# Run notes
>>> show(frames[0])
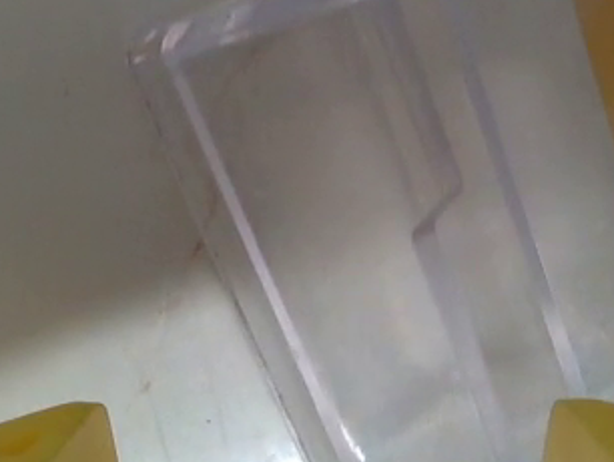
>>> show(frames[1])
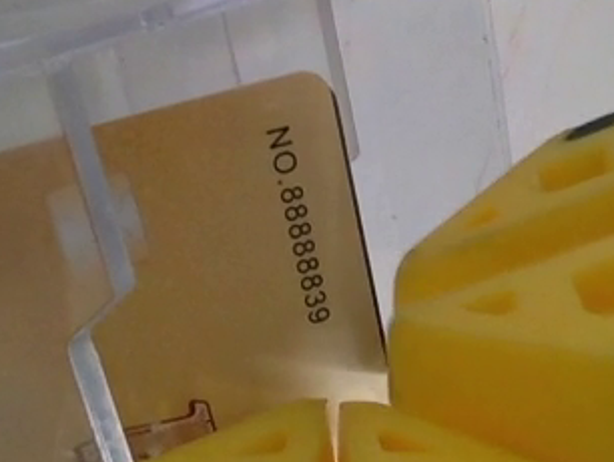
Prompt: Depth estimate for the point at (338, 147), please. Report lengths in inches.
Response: 3.6 inches

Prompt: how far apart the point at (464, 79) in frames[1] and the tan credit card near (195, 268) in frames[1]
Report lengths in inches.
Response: 7.9 inches

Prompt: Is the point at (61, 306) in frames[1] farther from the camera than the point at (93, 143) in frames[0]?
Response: no

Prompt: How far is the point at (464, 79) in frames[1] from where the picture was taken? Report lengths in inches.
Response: 10.7 inches

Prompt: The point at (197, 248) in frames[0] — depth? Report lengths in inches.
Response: 4.7 inches

